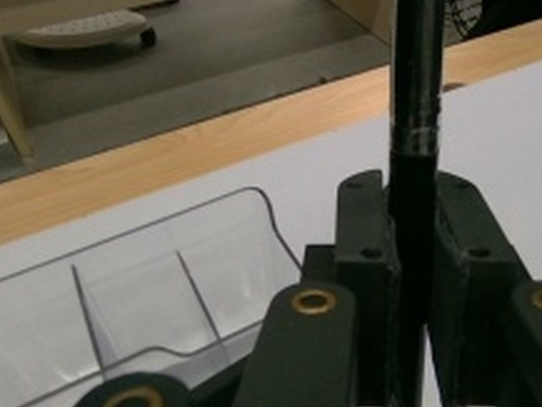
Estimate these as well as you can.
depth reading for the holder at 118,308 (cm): 24.6
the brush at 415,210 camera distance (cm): 7.8
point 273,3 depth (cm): 208.6
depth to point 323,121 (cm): 49.3
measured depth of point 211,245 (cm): 25.6
